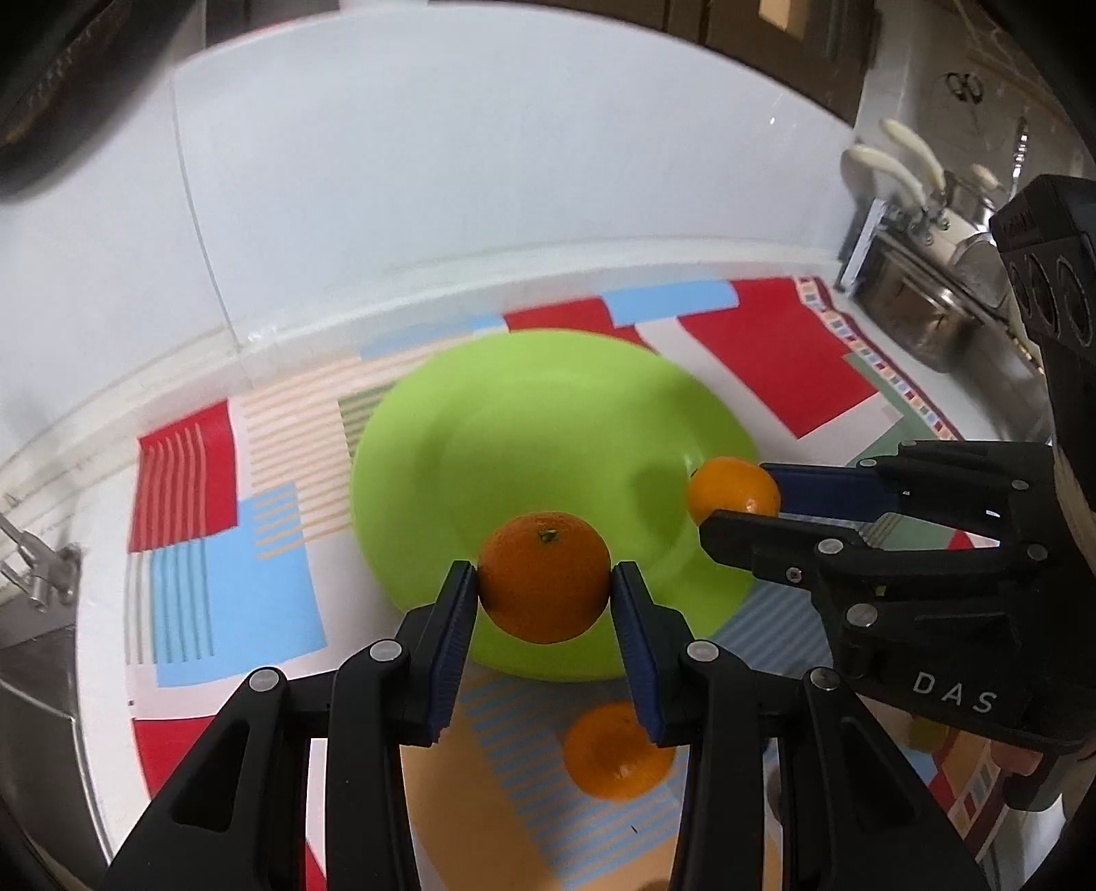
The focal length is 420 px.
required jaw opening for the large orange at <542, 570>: 3 centimeters
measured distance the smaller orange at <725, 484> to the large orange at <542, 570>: 7 centimeters
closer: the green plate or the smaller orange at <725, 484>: The smaller orange
